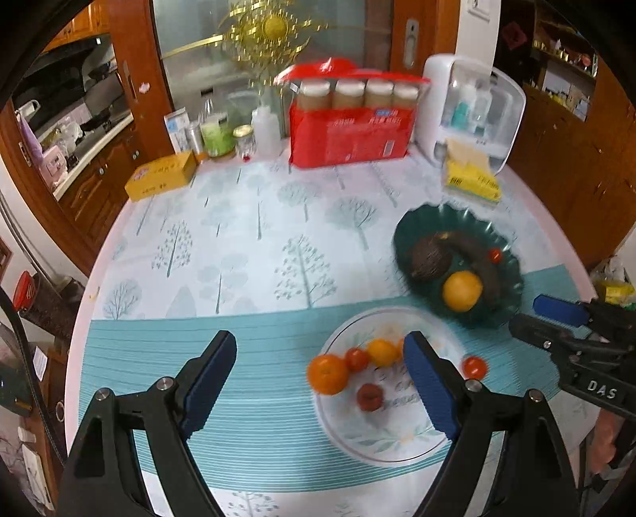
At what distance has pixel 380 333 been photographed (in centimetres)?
29.1

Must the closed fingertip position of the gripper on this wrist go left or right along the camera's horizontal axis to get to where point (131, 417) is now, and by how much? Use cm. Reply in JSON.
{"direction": "left", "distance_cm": 6.4}

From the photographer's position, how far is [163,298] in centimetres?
32.2

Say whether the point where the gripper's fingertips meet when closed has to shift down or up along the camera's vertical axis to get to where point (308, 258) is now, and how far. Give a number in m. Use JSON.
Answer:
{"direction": "up", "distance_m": 0.050}

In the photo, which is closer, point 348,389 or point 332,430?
point 332,430

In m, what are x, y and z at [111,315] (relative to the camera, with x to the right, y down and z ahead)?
(-0.346, 0.079, 0.300)

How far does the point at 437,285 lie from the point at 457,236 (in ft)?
0.31

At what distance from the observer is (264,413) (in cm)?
23.6

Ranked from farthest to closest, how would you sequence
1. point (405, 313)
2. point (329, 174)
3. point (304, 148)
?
point (329, 174) > point (304, 148) > point (405, 313)

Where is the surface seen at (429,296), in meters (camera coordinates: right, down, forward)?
(0.152, 0.037, 0.303)

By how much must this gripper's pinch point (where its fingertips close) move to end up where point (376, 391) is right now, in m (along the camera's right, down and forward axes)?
(0.063, 0.092, 0.096)

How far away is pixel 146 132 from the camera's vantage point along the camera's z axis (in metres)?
0.50

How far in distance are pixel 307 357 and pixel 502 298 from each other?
30.2 cm

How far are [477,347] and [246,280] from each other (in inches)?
13.39

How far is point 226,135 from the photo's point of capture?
1.615 feet

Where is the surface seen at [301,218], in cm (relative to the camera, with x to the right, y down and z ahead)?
(-2.6, -8.5, 40.9)

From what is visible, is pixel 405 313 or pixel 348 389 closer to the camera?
pixel 348 389

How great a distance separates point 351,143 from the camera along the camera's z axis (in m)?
0.46

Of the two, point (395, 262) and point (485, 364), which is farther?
point (395, 262)

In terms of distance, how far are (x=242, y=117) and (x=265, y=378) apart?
564 millimetres

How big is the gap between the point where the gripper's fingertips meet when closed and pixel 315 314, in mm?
179

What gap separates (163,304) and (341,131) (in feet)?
1.44

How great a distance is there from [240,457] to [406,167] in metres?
0.62

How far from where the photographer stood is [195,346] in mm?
281

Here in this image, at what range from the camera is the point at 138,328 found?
0.954 feet

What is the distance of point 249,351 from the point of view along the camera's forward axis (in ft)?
0.92

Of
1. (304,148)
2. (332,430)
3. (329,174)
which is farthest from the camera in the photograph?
(329,174)
